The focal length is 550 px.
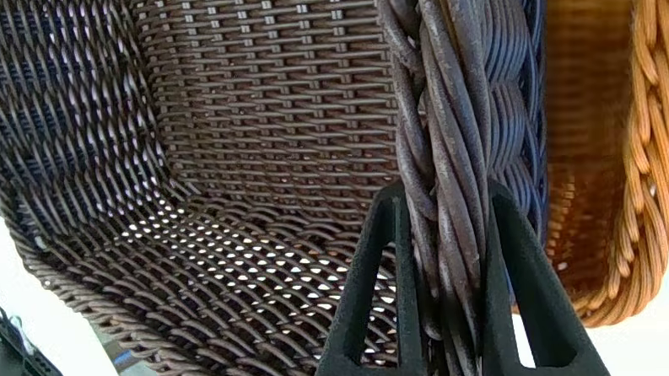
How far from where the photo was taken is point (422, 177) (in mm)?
114

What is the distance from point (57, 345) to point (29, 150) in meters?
0.835

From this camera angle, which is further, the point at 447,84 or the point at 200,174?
the point at 200,174

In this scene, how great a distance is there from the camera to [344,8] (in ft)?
0.866

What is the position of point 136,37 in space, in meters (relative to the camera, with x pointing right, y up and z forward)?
(-0.118, 0.090, 0.344)

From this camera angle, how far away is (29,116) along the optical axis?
30.9cm

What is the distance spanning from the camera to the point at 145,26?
0.342 metres

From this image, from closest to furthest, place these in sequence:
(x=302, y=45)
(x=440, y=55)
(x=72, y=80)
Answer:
(x=440, y=55)
(x=302, y=45)
(x=72, y=80)

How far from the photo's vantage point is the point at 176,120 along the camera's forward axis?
0.350 metres

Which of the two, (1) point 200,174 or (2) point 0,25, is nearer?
(2) point 0,25

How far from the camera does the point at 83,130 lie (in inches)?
12.99

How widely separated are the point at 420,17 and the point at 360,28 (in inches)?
6.21

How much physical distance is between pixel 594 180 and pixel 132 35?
0.902 ft

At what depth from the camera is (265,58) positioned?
296 millimetres

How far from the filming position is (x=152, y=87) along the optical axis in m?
0.352

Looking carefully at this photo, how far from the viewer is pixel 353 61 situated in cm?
26.8

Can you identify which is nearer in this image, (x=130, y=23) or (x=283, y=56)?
(x=283, y=56)

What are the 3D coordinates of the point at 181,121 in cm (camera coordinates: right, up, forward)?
(-9.3, 4.0, 34.7)

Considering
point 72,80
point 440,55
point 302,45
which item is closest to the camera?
point 440,55

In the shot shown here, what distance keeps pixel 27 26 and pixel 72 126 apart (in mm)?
55

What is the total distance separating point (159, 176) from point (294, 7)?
0.147m

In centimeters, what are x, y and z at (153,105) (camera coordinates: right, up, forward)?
(-11.1, 5.1, 35.4)

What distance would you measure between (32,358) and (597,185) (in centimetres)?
116.9
